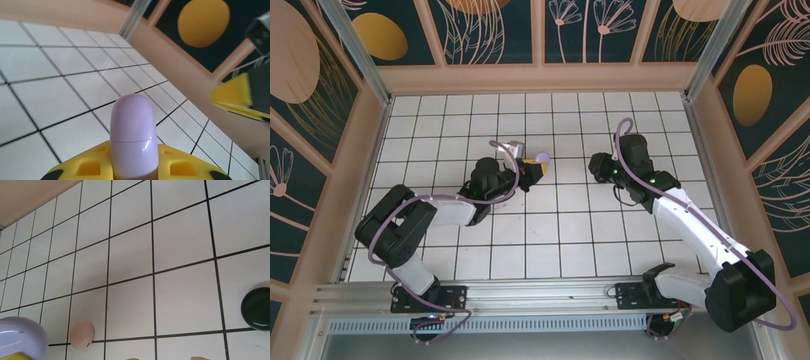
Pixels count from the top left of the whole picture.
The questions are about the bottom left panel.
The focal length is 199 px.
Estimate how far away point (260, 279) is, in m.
0.241
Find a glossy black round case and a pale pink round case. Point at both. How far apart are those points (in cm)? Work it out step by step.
Glossy black round case: pixel (265, 308), depth ≈ 21.5 cm
Pale pink round case: pixel (82, 334), depth ≈ 34.3 cm
Difference in the image plane ≈ 25.6 cm
Depth difference = 34.3 - 21.5 = 12.8 cm
Straight-line distance = √(difference in the image plane² + depth difference²) = √(25.6² + 12.8²) = 28.6 cm
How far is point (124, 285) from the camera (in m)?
0.346
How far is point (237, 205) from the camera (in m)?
0.278
